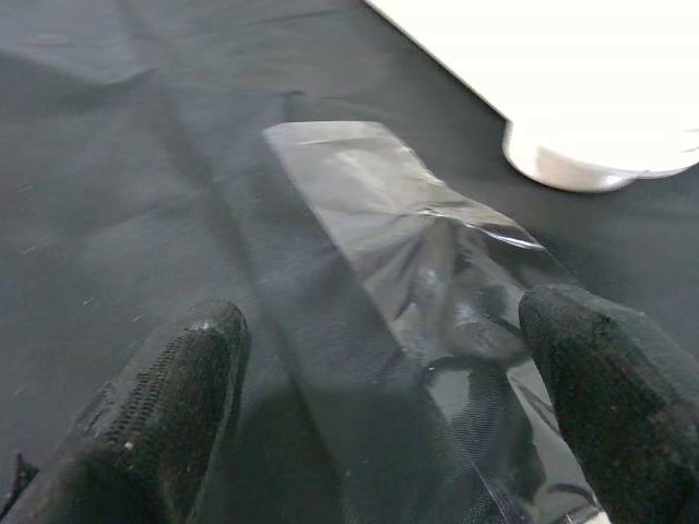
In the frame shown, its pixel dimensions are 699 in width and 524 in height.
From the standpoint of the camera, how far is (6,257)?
14.2cm

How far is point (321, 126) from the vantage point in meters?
0.194

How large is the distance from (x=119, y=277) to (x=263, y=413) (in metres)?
0.064

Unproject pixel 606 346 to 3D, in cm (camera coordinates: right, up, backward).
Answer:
(4.1, -1.4, -7.2)

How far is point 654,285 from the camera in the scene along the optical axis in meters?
0.146

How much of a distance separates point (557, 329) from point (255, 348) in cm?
7.6

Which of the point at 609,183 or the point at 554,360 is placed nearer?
the point at 554,360

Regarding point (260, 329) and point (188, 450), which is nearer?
point (188, 450)

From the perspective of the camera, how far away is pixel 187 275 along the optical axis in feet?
0.448

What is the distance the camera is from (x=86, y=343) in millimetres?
120

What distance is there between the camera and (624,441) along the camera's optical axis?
0.067 meters

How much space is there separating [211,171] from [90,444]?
0.425 feet

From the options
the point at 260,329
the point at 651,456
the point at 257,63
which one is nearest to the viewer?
the point at 651,456

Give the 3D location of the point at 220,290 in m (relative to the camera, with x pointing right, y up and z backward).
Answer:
(-0.040, -0.009, -0.133)

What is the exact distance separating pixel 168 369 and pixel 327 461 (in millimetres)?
47

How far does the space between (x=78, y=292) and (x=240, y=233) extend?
0.167ft

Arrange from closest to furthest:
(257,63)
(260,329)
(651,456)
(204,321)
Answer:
1. (651,456)
2. (204,321)
3. (260,329)
4. (257,63)

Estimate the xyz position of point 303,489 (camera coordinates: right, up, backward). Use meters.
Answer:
(-0.011, -0.050, -0.097)

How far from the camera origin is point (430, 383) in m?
0.110

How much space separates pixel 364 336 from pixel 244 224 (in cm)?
6.0

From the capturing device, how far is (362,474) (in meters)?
0.098

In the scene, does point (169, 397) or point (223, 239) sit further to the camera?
point (223, 239)

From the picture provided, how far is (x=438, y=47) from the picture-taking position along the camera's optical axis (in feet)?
0.748
